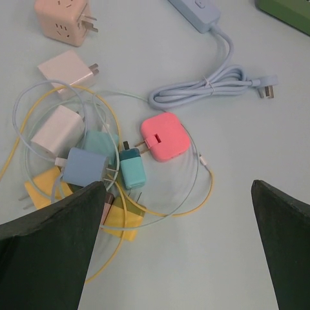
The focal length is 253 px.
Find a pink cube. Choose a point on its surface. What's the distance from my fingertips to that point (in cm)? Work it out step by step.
Where the fingertips would meet: at (177, 184), depth: about 14.9 cm
Pink cube: at (63, 21), depth: about 34.3 cm
Forward = object depth - fingertip depth = 34.3 - 14.9 = 19.4 cm
Right of the fingertips: about -15.9 cm
Down from the fingertips: about -19.9 cm
Total distance = sqrt(forward^2 + right^2 + down^2) = sqrt(19.4^2 + (-15.9)^2 + (-19.9)^2) = 32.0 cm
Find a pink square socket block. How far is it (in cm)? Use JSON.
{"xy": [164, 137], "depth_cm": 35.0}
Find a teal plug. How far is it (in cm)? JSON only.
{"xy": [132, 169], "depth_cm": 30.1}
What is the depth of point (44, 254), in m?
0.084
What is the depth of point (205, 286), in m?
0.307
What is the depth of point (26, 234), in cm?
7.5
